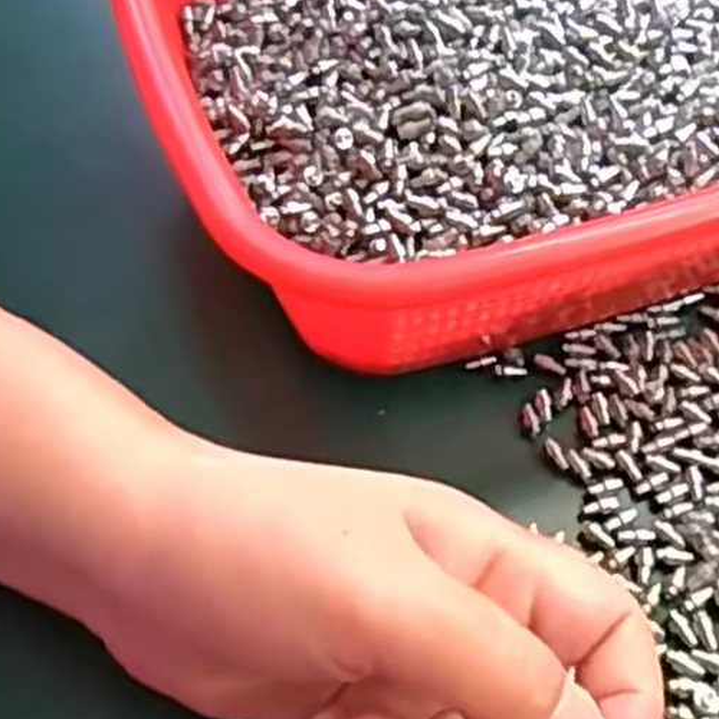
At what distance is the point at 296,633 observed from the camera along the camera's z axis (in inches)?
7.27

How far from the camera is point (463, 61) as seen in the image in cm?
30.5

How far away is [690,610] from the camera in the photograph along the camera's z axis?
254mm

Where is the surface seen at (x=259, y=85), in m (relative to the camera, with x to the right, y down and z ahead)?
(-0.031, -0.088, 0.316)

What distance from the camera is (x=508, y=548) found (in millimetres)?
210

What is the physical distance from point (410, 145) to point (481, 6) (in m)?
0.063

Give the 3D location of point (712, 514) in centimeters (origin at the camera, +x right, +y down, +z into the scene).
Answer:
(9.7, 4.2, 26.7)

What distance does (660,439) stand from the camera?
28.1cm

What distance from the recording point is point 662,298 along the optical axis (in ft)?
0.998

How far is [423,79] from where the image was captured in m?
0.304

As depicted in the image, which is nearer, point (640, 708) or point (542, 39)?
point (640, 708)

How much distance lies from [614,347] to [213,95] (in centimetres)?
15.1

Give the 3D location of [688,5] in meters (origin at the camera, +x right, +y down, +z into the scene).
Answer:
(0.114, -0.123, 0.331)

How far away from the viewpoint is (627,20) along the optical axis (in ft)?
1.048

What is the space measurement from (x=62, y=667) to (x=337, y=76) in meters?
0.189

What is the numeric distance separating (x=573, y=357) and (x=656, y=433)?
3.4 cm

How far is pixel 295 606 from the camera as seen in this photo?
0.182 metres

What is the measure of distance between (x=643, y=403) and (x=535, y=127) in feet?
0.293

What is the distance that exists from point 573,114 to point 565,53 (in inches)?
0.95
